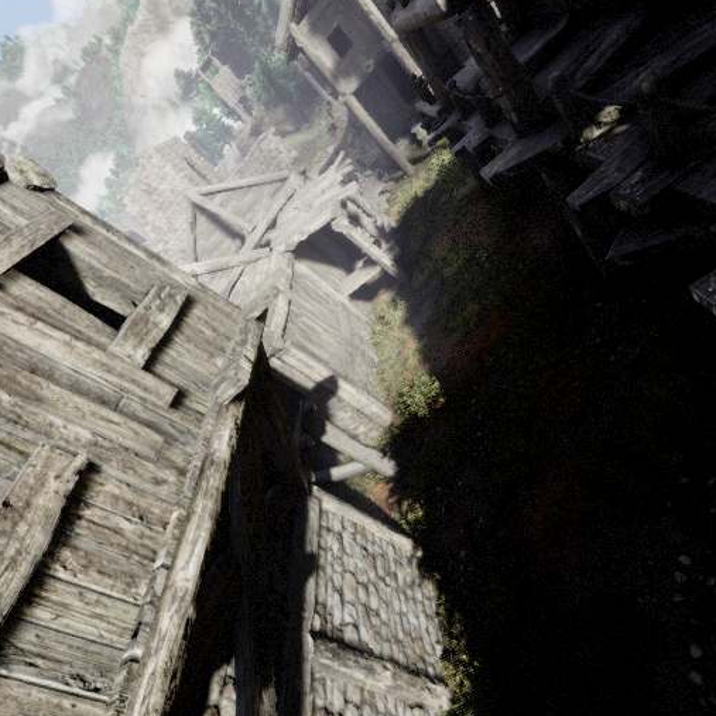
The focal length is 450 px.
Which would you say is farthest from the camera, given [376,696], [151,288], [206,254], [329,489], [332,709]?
[206,254]

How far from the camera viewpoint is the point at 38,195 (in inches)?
174

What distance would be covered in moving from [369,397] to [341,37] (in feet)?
63.8

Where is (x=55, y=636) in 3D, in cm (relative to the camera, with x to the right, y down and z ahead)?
(-155, 142, 234)

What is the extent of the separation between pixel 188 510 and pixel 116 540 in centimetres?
52

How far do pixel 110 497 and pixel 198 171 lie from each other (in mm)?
34334

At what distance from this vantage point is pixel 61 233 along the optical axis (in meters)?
4.25

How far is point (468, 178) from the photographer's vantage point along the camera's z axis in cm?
1584

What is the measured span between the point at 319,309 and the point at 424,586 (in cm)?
865

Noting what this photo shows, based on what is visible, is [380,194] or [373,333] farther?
[380,194]

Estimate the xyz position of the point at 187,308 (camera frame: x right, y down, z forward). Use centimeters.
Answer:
(-186, -54, 489)

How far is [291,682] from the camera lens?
530cm

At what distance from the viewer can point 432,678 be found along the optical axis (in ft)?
22.7

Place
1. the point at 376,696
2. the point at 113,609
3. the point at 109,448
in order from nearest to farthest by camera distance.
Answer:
1. the point at 113,609
2. the point at 109,448
3. the point at 376,696

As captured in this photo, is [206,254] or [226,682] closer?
[226,682]

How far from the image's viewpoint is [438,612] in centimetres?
810

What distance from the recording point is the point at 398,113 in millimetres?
21736

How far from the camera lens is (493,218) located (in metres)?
12.7

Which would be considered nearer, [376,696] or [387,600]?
[376,696]

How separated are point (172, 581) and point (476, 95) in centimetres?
776

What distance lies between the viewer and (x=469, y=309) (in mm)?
11225

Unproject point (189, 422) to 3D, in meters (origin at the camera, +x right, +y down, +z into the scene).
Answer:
(-1.44, 0.55, 3.87)

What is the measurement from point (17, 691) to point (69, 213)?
412cm
